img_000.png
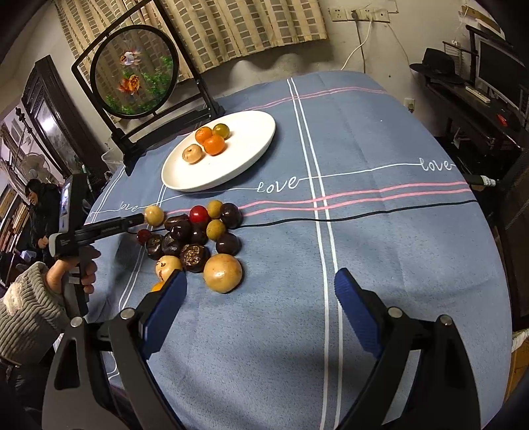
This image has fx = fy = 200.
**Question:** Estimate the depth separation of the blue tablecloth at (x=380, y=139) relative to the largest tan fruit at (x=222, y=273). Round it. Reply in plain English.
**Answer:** The additional distance from the camera to the blue tablecloth at (x=380, y=139), beyond the largest tan fruit at (x=222, y=273), is 6 centimeters.

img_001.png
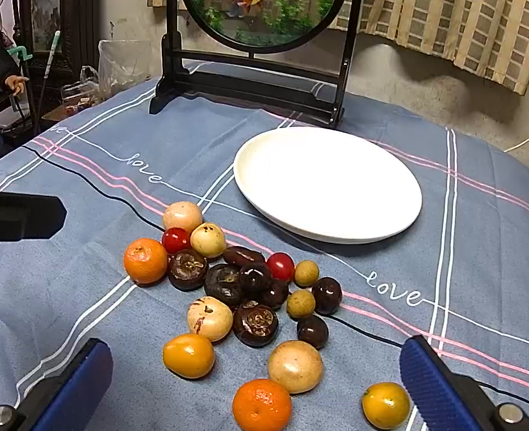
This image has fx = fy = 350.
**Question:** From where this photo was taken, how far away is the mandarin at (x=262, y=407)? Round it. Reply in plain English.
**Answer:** The camera is separated from the mandarin at (x=262, y=407) by 22 centimeters.

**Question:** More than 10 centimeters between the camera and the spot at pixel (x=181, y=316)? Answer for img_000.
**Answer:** yep

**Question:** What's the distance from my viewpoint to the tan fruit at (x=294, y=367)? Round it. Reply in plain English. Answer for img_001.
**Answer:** The camera sees the tan fruit at (x=294, y=367) at a depth of 26 centimeters.

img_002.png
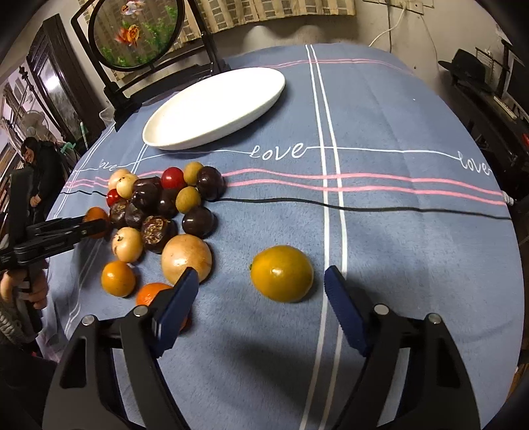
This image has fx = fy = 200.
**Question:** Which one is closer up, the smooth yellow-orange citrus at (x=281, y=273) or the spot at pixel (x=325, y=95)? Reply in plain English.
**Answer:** The smooth yellow-orange citrus at (x=281, y=273) and the spot at pixel (x=325, y=95) differ in depth, and the closer of them is the smooth yellow-orange citrus at (x=281, y=273).

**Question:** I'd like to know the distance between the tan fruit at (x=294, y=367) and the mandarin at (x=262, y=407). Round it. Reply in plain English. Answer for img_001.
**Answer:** The segment joining the tan fruit at (x=294, y=367) and the mandarin at (x=262, y=407) has a length of 4 centimeters.

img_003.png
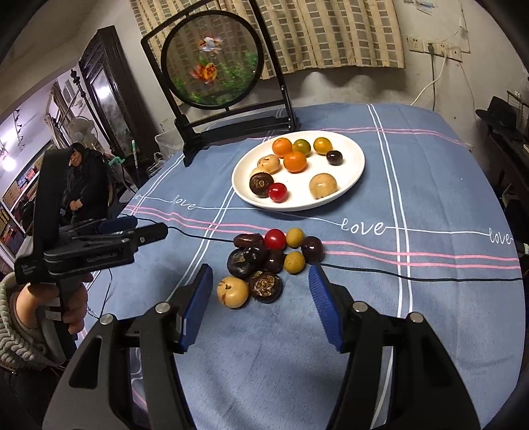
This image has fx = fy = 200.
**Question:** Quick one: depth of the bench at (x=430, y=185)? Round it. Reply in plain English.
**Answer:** The camera is separated from the bench at (x=430, y=185) by 25 centimeters.

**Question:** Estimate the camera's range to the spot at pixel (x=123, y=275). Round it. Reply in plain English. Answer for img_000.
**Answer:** The spot at pixel (x=123, y=275) sits 30 centimeters from the camera.

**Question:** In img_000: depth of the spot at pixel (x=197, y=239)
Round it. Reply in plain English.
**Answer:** Looking through the camera, the spot at pixel (x=197, y=239) is about 27 centimeters away.

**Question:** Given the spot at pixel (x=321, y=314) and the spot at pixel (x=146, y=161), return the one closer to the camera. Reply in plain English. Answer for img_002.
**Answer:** Of the spot at pixel (x=321, y=314) and the spot at pixel (x=146, y=161), the shallower in depth is the spot at pixel (x=321, y=314).

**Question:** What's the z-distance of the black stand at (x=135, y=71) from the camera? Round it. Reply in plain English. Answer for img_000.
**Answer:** Along the camera's viewing axis, the black stand at (x=135, y=71) is 37 centimeters out.

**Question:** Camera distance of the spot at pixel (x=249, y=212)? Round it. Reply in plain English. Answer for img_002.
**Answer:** The spot at pixel (x=249, y=212) sits 18 centimeters from the camera.

